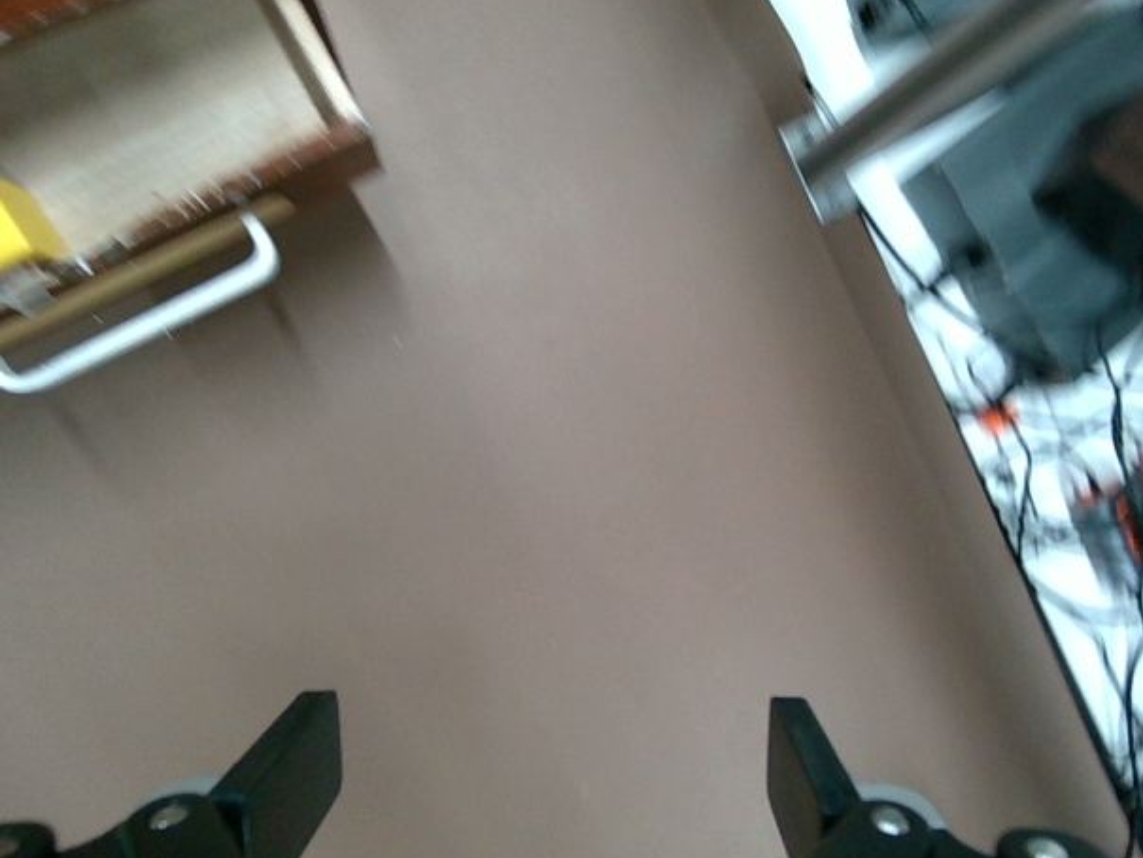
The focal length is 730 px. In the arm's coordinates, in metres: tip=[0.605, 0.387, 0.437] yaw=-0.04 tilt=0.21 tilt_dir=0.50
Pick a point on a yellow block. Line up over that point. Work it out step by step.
Yellow block: pixel (27, 233)
Where the gripper would land: (494, 519)
Error right in the picture: about -0.252 m
Error up in the picture: about 0.178 m
Picture right, in the arm's axes = (cos(yaw), sin(yaw)) = (cos(-0.04), sin(-0.04)) = (0.999, -0.040)
Picture up, in the arm's axes = (-sin(yaw), cos(yaw)) = (0.040, 0.999)
Move = error right * picture right + error up * picture up = -0.252 * (0.999, -0.040) + 0.178 * (0.040, 0.999) = (-0.245, 0.188) m
Target = tip + move = (0.605, 0.387) + (-0.245, 0.188) = (0.360, 0.575) m
Length of the move = sqrt((-0.245)^2 + 0.188^2) = 0.309 m
Lined up to begin with (within 0.02 m)? 0.309 >= 0.02, so no
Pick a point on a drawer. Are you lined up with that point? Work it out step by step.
Drawer: pixel (174, 123)
Where the gripper would land: (494, 519)
Error right in the picture: about -0.190 m
Error up in the picture: about 0.255 m
Picture right, in the arm's axes = (cos(yaw), sin(yaw)) = (cos(-0.04), sin(-0.04)) = (0.999, -0.040)
Picture up, in the arm's axes = (-sin(yaw), cos(yaw)) = (0.040, 0.999)
Move = error right * picture right + error up * picture up = -0.190 * (0.999, -0.040) + 0.255 * (0.040, 0.999) = (-0.180, 0.262) m
Target = tip + move = (0.605, 0.387) + (-0.180, 0.262) = (0.425, 0.649) m
Length of the move = sqrt((-0.180)^2 + 0.262^2) = 0.318 m
Lined up (within 0.02 m)? 0.318 >= 0.02, so no
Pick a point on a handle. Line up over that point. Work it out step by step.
Handle: pixel (254, 274)
Where the gripper would land: (494, 519)
Error right in the picture: about -0.141 m
Error up in the picture: about 0.161 m
Picture right, in the arm's axes = (cos(yaw), sin(yaw)) = (cos(-0.04), sin(-0.04)) = (0.999, -0.040)
Picture up, in the arm's axes = (-sin(yaw), cos(yaw)) = (0.040, 0.999)
Move = error right * picture right + error up * picture up = -0.141 * (0.999, -0.040) + 0.161 * (0.040, 0.999) = (-0.134, 0.166) m
Target = tip + move = (0.605, 0.387) + (-0.134, 0.166) = (0.471, 0.553) m
Length of the move = sqrt((-0.134)^2 + 0.166^2) = 0.213 m
Lined up to begin with (within 0.02 m)? 0.213 >= 0.02, so no
